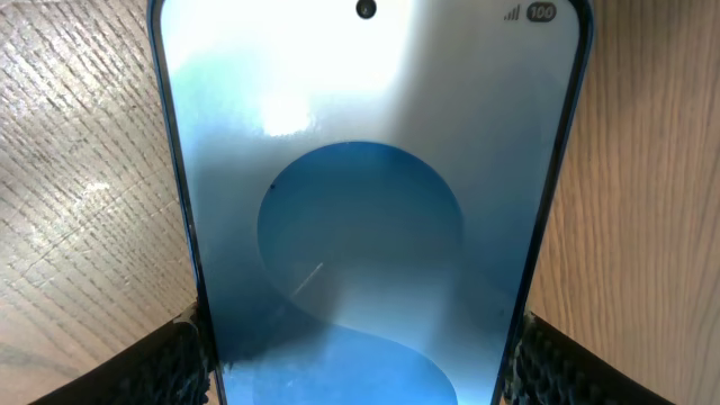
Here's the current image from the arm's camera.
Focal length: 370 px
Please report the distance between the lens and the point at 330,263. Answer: 0.081 meters from the camera.
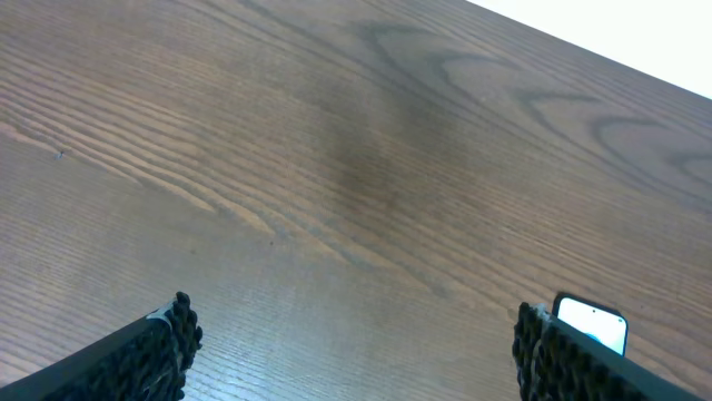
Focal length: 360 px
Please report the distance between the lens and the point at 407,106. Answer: 0.398 meters from the camera.
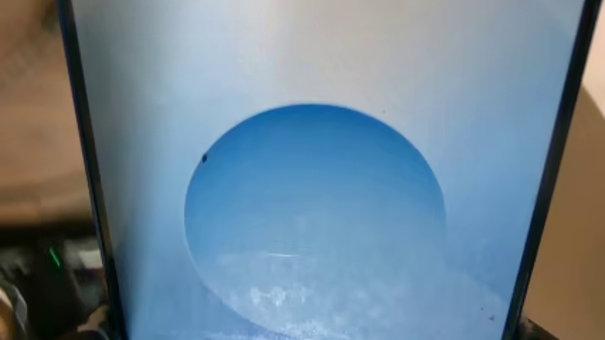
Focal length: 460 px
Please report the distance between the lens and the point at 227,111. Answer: 0.071 meters from the camera.
